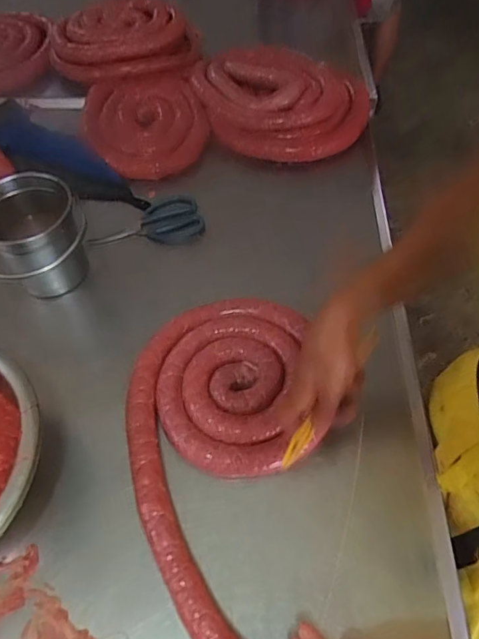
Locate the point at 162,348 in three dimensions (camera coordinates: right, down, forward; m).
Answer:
(-0.101, 0.039, 0.641)

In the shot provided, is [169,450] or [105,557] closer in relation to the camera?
[105,557]

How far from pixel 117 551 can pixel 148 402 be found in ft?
0.545

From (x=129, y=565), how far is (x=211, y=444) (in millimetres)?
154

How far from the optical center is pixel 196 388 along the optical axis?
604mm

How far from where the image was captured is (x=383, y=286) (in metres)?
0.464

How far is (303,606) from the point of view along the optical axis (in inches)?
19.34

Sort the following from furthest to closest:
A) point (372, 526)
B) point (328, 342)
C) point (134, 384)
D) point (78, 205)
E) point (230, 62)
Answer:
1. point (230, 62)
2. point (78, 205)
3. point (134, 384)
4. point (372, 526)
5. point (328, 342)

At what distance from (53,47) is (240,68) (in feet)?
1.340

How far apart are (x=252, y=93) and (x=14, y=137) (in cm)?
45.1

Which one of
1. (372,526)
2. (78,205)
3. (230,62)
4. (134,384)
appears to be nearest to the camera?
(372,526)

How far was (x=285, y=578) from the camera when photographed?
1.669 feet

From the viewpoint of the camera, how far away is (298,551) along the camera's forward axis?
52.7cm

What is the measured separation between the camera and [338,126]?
940 millimetres

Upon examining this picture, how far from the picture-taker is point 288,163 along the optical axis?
2.964 feet

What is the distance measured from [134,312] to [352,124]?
559 millimetres

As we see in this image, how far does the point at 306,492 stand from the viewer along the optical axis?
56.8cm

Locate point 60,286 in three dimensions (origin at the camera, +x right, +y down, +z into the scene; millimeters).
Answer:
(-270, -49, 735)

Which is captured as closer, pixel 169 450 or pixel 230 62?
pixel 169 450

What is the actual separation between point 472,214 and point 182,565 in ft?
1.445

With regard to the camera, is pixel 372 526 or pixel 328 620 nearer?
pixel 328 620

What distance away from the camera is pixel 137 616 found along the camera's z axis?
1.598 feet

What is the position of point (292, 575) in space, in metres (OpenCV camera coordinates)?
(0.056, 0.273, 0.511)
